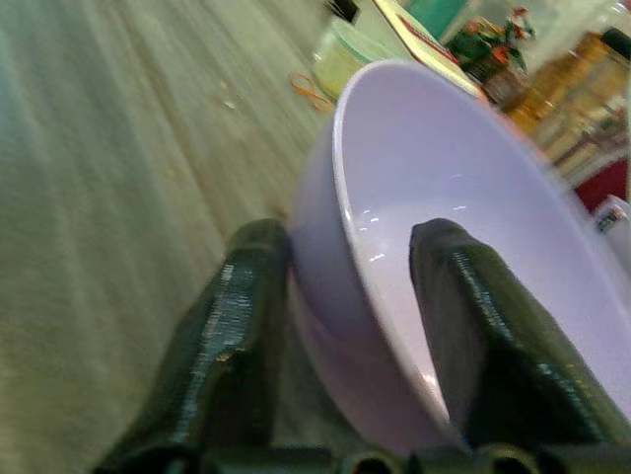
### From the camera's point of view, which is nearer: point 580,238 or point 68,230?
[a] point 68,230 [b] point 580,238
[a]

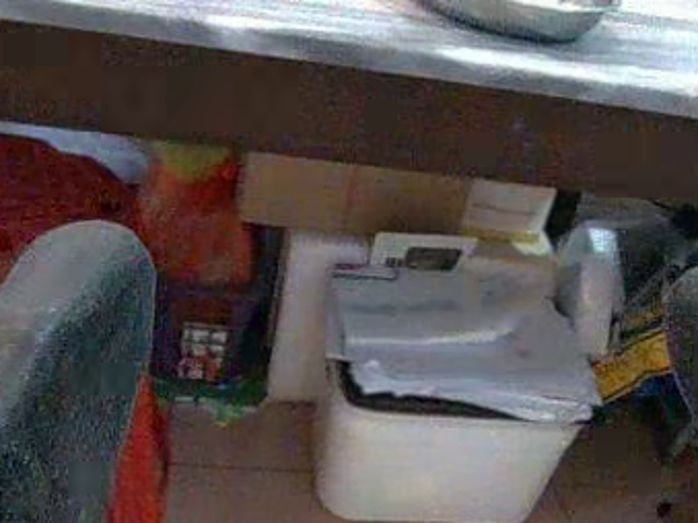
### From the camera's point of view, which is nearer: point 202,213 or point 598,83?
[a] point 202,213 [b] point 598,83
[b]

